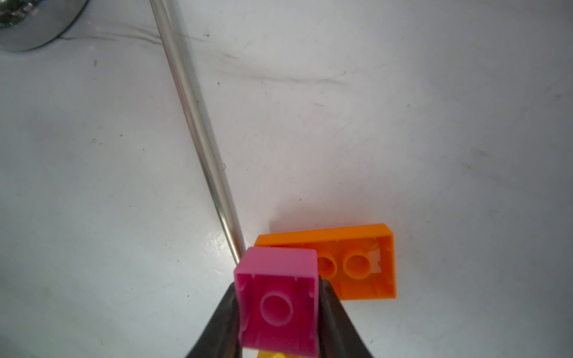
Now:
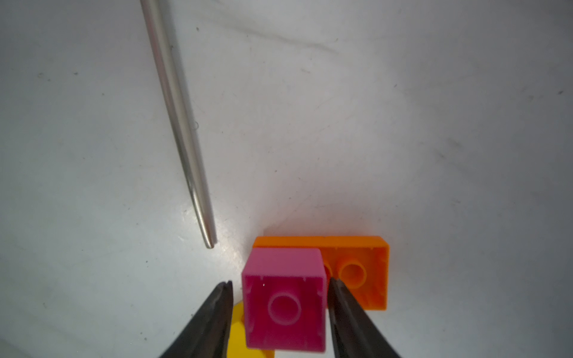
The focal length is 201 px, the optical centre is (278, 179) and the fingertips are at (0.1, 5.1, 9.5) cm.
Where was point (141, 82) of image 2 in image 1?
[174, 135]
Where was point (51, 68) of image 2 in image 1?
[100, 134]
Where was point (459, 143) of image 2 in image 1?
[484, 151]
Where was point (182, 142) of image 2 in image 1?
[212, 182]
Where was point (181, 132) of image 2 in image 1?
[211, 173]
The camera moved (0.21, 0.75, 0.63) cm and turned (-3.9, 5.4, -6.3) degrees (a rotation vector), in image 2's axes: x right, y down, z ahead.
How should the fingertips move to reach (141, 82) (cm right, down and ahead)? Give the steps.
Same point in image 1: (174, 135)
Lens distortion: small, but non-square pixels can throw off triangulation
Estimated depth ≈ 10.4 cm
Right of the camera ≈ -7.1 cm
Down from the camera ≈ -4.7 cm
From the fingertips = (right, down, depth) − fingertips = (-7.1, -4.7, 10.4) − (0.1, 5.1, 9.5) = (-7.2, -9.8, 0.9) cm
Would closing now pinch that exact spot? no
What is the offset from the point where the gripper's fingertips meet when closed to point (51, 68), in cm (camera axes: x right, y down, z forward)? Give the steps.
Same point in image 1: (100, 134)
Lens distortion: small, but non-square pixels can throw off triangulation
Estimated depth ≈ 10.6 cm
Right of the camera ≈ -12.1 cm
Down from the camera ≈ -5.5 cm
From the fingertips = (right, down, depth) − fingertips = (-12.1, -5.5, 10.6) − (0.1, 5.1, 9.5) = (-12.2, -10.6, 1.1) cm
Would closing now pinch that exact spot? no
